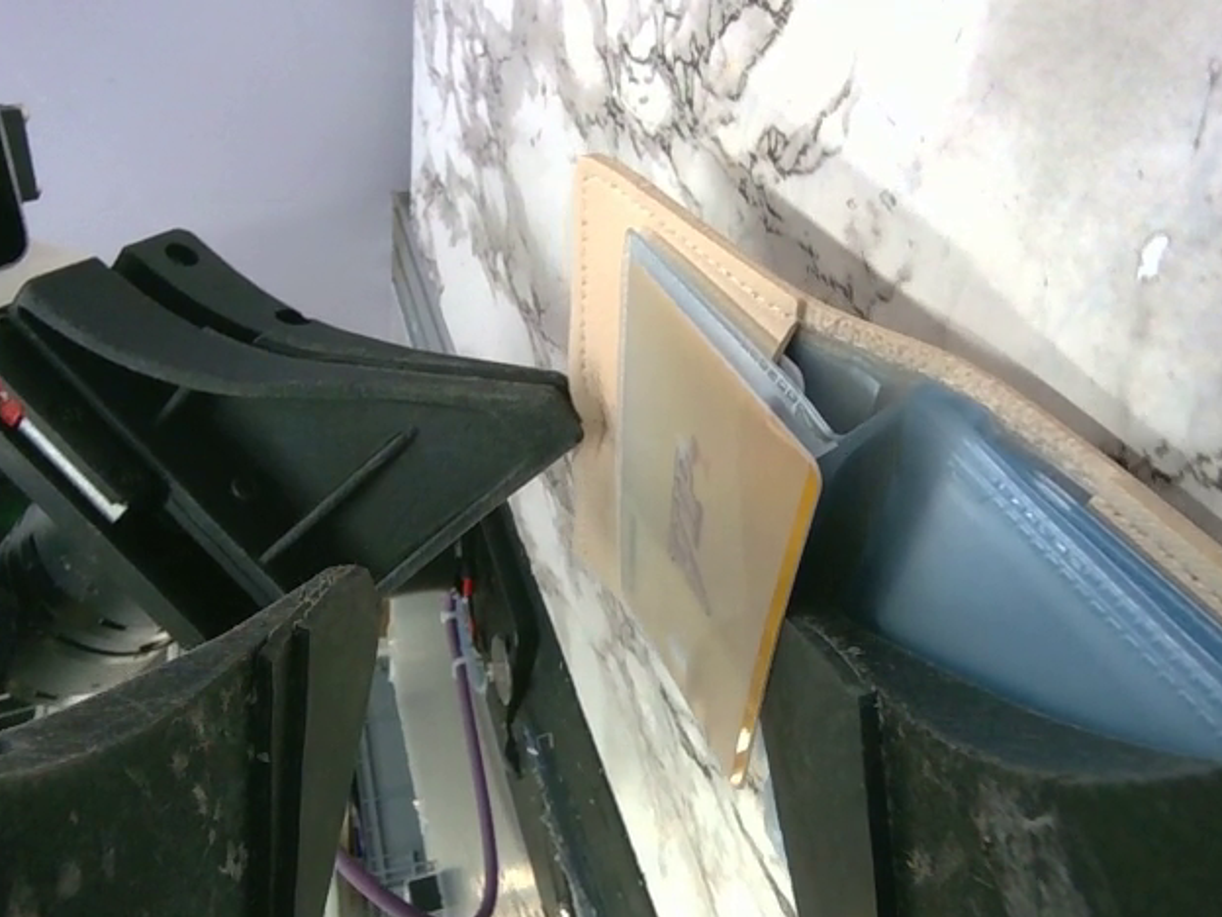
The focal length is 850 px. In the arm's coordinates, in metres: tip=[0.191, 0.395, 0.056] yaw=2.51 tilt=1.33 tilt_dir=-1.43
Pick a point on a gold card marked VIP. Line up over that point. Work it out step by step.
Gold card marked VIP: at (711, 551)
Where the gripper would land: (661, 574)
Error right in the picture ≈ 0.021 m
Error up in the picture ≈ 0.008 m
Picture right, in the arm's axes = (cos(yaw), sin(yaw)) = (cos(2.51), sin(2.51)) = (-0.807, 0.590)
Picture up, in the arm's axes = (-sin(yaw), cos(yaw)) = (-0.590, -0.807)
Move = error right * picture right + error up * picture up = 0.021 * (-0.807, 0.590) + 0.008 * (-0.590, -0.807) = (-0.022, 0.006) m
Goal = tip + move = (0.191, 0.395) + (-0.022, 0.006) = (0.169, 0.401) m
Length of the move = sqrt((-0.022)^2 + 0.006^2) = 0.023 m
Already lined up (within 0.02 m)? 0.023 >= 0.02, so no
